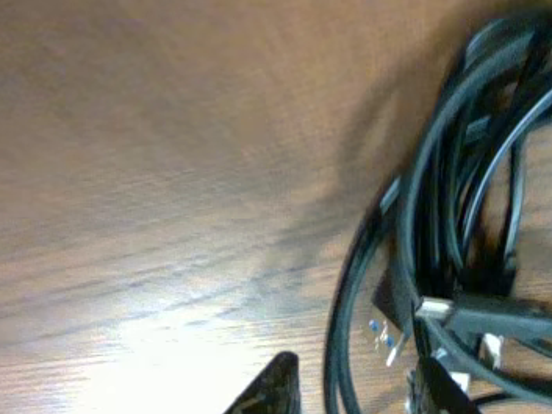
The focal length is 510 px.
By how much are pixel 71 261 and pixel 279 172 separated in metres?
0.075

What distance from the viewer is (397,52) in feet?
0.387

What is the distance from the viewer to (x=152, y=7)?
0.134 meters

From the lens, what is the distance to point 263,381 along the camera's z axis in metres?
0.081

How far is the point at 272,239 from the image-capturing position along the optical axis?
14.5 cm

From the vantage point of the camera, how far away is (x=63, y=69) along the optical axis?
147 millimetres

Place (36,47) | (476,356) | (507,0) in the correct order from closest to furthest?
(507,0)
(476,356)
(36,47)

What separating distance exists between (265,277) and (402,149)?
55 mm

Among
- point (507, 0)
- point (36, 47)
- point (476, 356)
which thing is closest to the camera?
point (507, 0)

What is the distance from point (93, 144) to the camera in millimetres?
153

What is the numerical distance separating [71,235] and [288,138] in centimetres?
7.6

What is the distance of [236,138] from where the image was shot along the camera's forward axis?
0.138m

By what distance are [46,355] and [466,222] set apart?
14.7 cm

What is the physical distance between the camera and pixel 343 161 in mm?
131

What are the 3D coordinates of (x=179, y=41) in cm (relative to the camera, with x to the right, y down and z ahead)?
(-2.4, -4.2, 13.5)

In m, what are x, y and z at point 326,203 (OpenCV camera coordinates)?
(0.014, -0.001, 0.137)

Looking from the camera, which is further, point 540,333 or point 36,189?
point 36,189

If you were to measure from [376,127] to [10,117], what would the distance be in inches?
4.11

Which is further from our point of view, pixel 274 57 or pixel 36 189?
pixel 36 189

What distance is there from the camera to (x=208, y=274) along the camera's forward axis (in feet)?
0.511

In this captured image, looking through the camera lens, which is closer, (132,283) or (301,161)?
(301,161)

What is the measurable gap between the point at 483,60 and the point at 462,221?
3.9 cm

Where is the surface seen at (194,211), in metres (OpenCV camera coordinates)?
(-0.022, 0.001, 0.150)
